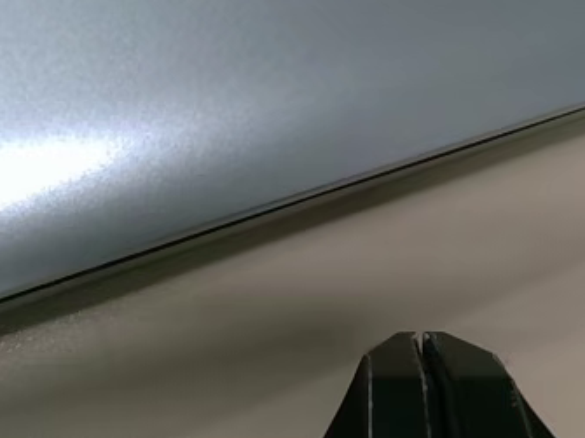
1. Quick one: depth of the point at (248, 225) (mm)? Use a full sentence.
Along the camera's viewing axis, the point at (248, 225) is 95 mm out.
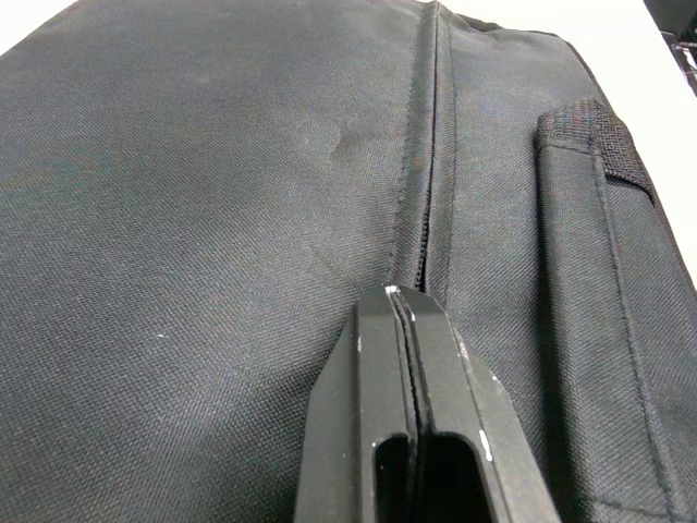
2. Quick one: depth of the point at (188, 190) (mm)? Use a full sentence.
Along the camera's viewing axis, the point at (188, 190) is 111 mm out.
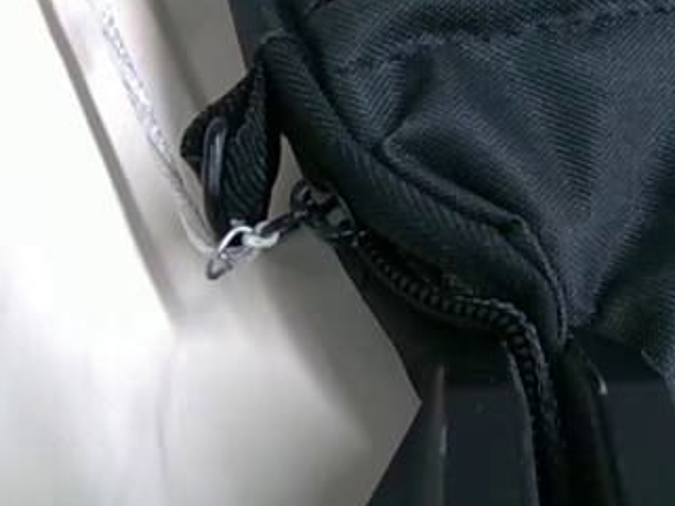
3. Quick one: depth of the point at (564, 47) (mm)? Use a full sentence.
Along the camera's viewing axis, the point at (564, 47) is 110 mm out.
